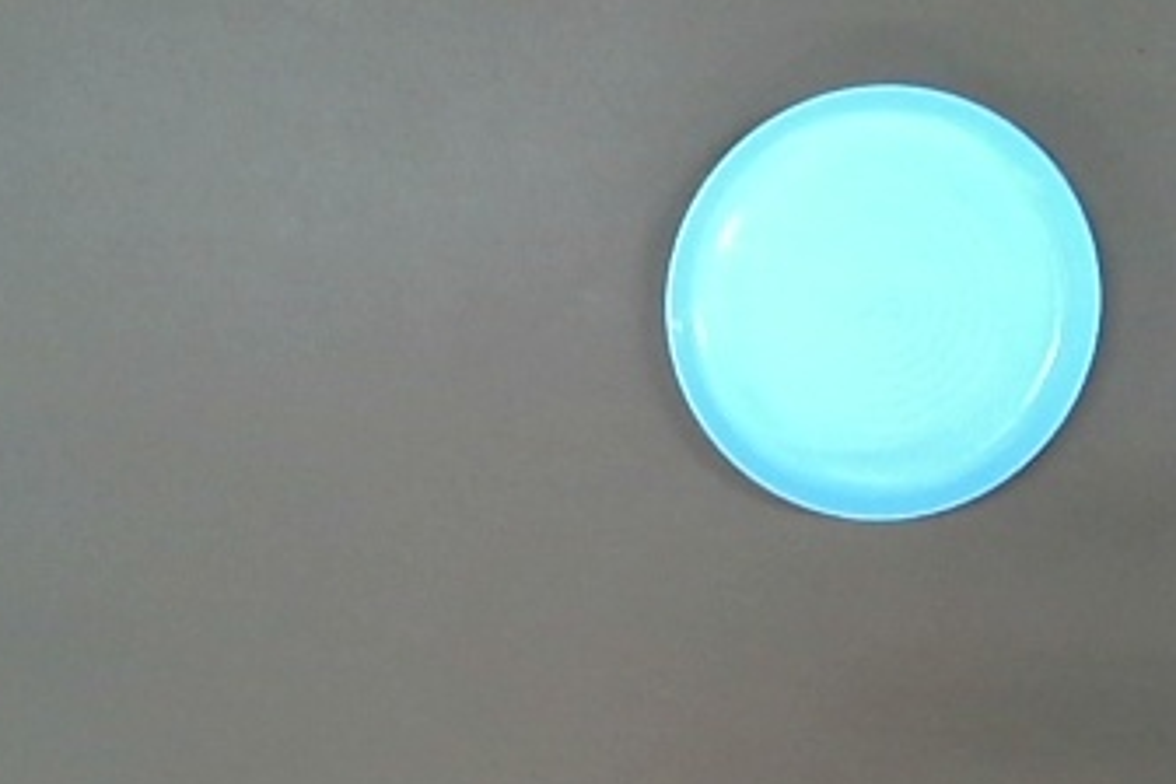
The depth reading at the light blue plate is twenty-three inches.
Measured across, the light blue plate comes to seven inches.
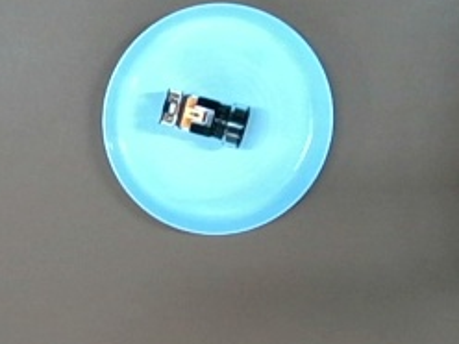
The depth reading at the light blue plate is twenty-three inches.
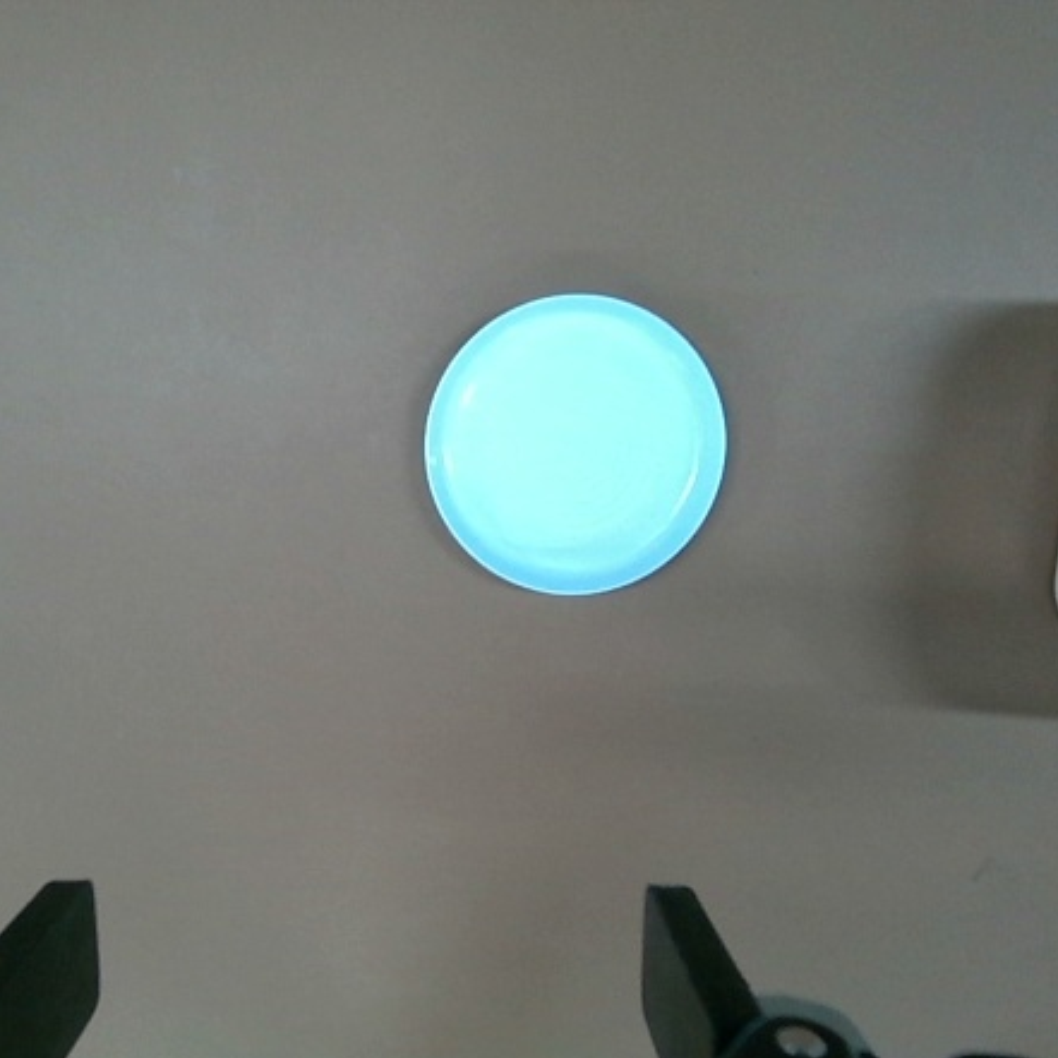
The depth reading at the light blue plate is twenty-three inches.
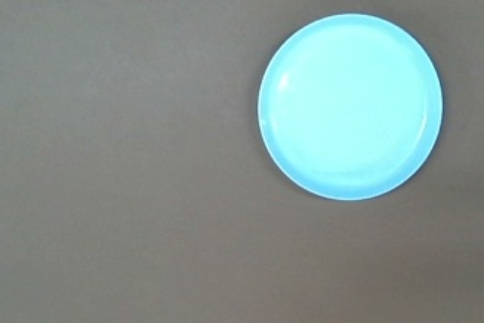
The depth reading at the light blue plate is twenty-three inches.
